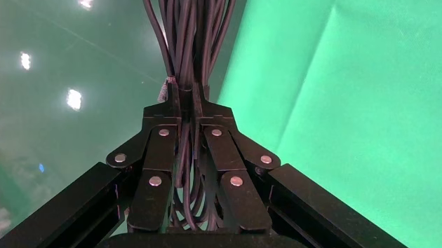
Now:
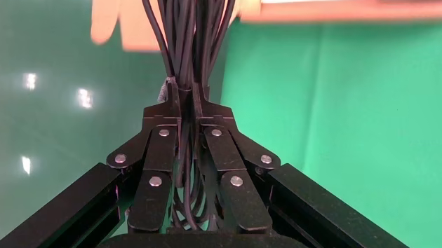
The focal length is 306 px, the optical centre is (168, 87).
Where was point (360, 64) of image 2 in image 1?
out of view
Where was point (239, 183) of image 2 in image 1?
on the gripper
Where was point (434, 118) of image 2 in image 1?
out of view
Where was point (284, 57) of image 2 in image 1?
out of view
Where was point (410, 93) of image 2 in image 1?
out of view
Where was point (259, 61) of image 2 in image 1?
out of view
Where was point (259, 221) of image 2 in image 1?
on the gripper
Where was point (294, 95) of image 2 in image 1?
out of view
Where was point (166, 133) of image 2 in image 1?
on the gripper
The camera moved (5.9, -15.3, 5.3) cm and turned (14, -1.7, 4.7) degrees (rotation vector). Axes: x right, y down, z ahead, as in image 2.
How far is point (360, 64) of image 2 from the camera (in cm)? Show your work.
Match in image 1: out of view, so can't triangulate
Depth by eye ≈ 29.3 cm
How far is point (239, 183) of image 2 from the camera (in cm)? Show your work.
Match in image 1: it moves with the camera, so can't triangulate
Depth by eye ≈ 9.4 cm
